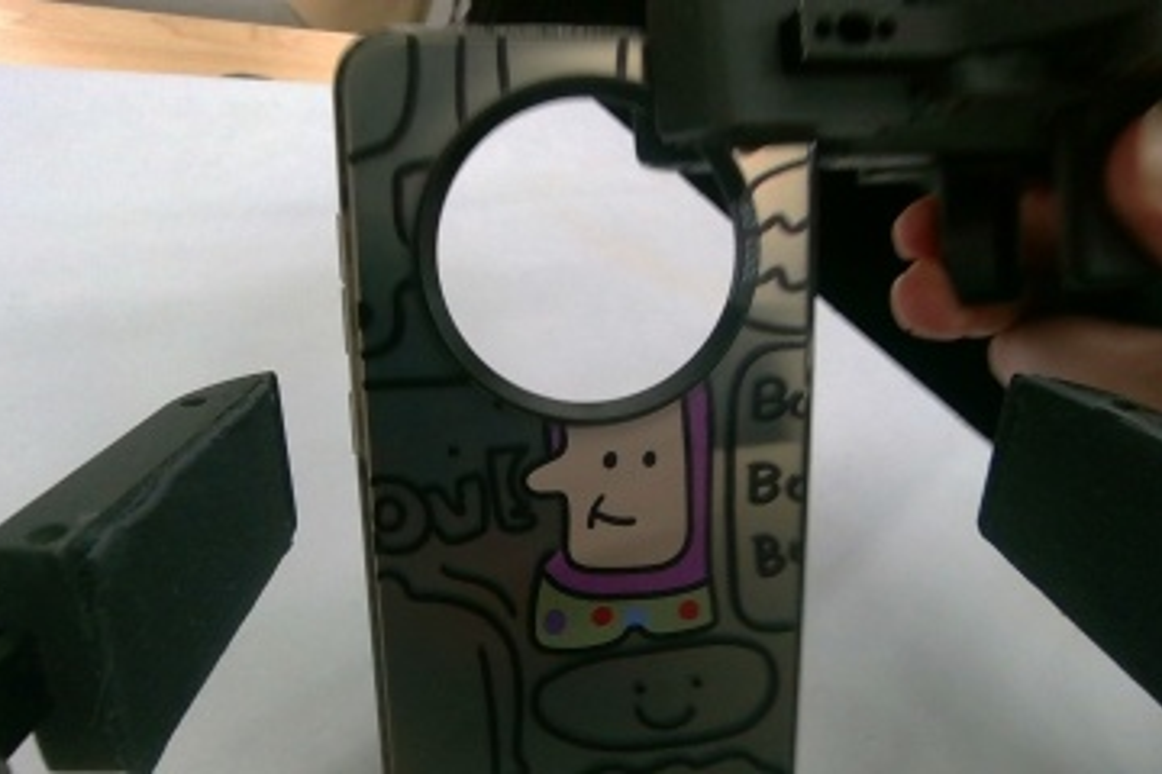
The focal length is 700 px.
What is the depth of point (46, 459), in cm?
18.3
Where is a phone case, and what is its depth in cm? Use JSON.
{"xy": [589, 620], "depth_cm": 10.5}
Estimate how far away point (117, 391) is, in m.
0.205
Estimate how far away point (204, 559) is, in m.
0.091
